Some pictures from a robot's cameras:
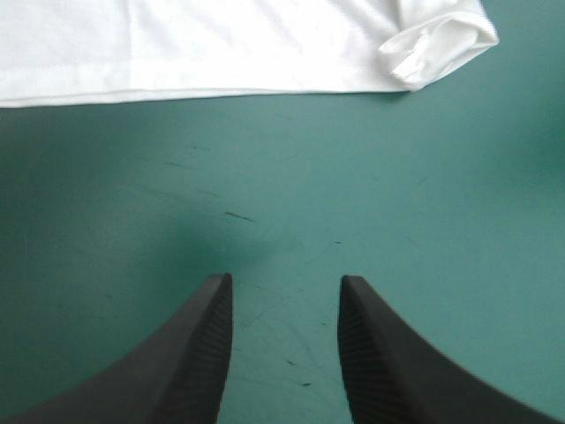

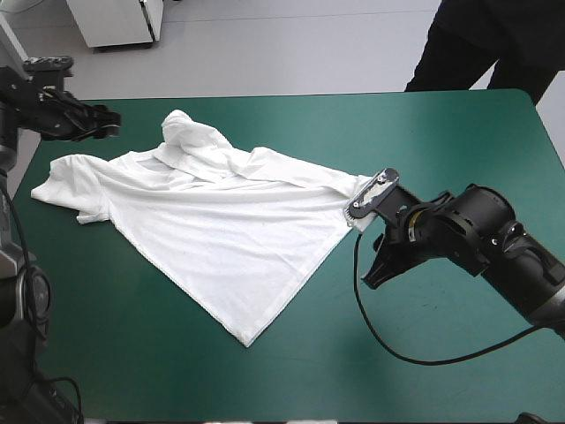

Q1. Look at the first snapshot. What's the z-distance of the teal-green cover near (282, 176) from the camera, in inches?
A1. 12.3 inches.

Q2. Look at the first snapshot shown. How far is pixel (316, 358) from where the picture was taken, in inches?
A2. 12.3 inches.

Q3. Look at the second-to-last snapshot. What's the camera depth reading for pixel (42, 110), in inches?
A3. 11.0 inches.

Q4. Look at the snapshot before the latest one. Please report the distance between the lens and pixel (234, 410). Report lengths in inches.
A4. 11.7 inches.

